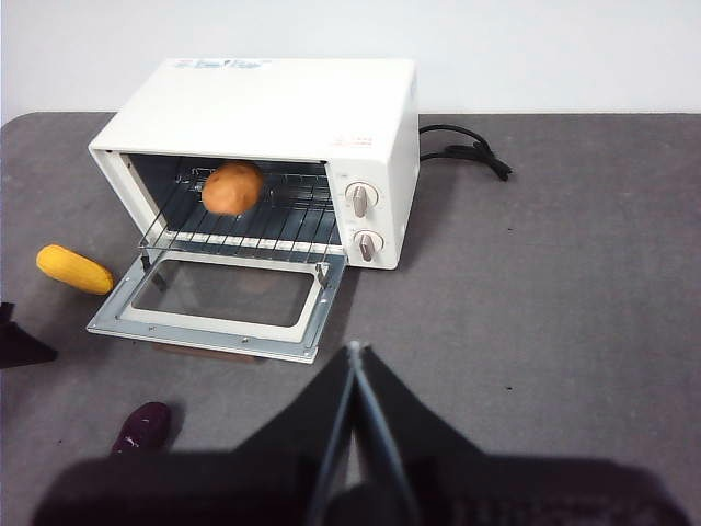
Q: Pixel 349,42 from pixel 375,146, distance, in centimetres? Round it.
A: 39
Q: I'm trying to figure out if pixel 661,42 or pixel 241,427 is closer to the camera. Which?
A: pixel 241,427
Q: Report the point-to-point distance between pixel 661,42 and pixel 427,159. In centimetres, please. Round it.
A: 39
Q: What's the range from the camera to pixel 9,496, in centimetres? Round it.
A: 52
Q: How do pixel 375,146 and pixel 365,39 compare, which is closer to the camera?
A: pixel 375,146
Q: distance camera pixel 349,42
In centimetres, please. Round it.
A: 82
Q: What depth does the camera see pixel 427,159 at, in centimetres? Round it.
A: 82
